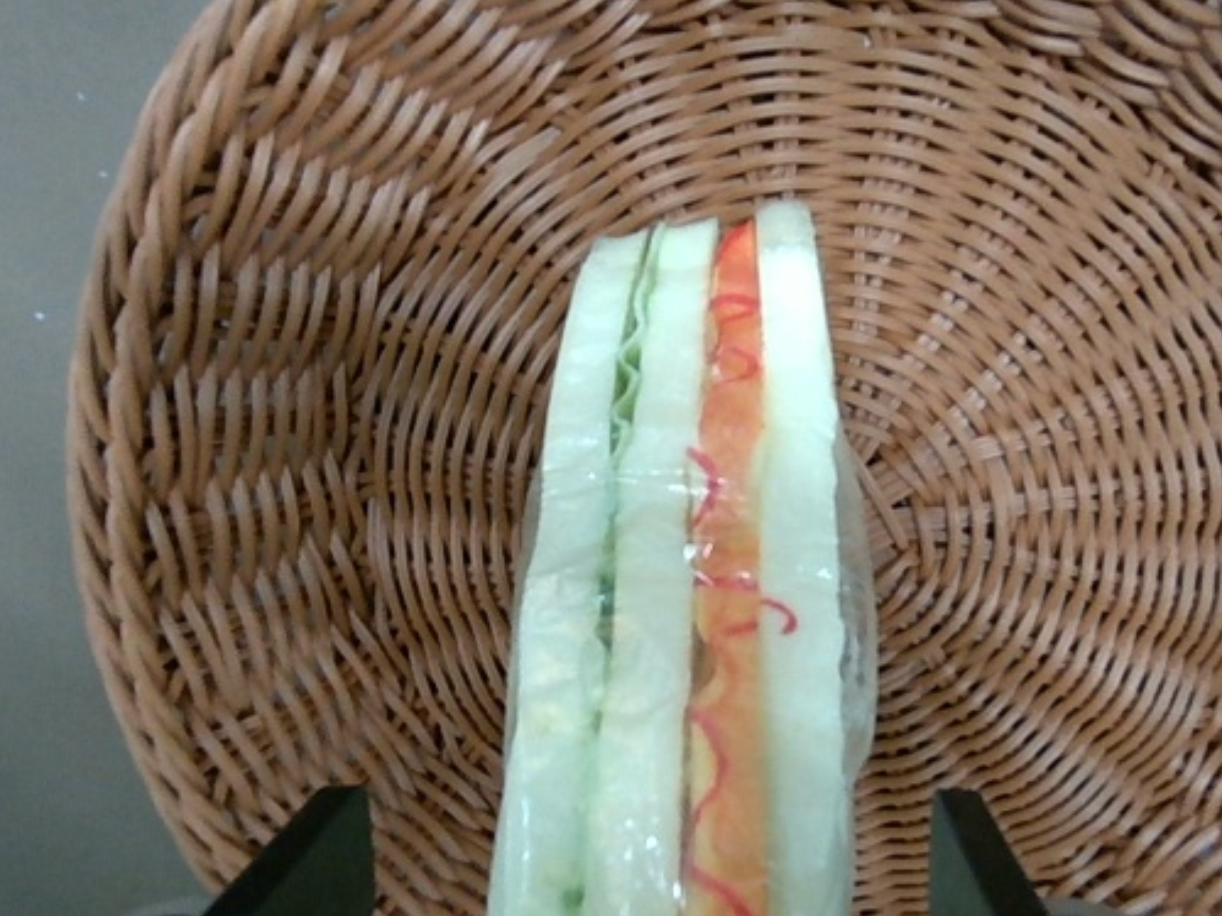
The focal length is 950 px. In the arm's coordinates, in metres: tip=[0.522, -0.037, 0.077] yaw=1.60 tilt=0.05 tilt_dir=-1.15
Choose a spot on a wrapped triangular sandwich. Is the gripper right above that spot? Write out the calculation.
Wrapped triangular sandwich: pixel (686, 660)
Where the gripper would land: (658, 804)
Error right in the image ≈ 0.007 m
Error up in the image ≈ 0.033 m
Image right, in the arm's axes = (cos(yaw), sin(yaw)) = (cos(1.60), sin(1.60)) = (-0.029, 1.000)
Image up, in the arm's axes = (-sin(yaw), cos(yaw)) = (-1.000, -0.029)
Move = error right * image right + error up * image up = 0.007 * (-0.029, 1.000) + 0.033 * (-1.000, -0.029) = (-0.033, 0.006) m
Goal = tip + move = (0.522, -0.037) + (-0.033, 0.006) = (0.489, -0.031) m
Length of the move = sqrt((-0.033)^2 + 0.006^2) = 0.034 m
Lined up (within 0.02 m)? 0.034 >= 0.02, so no
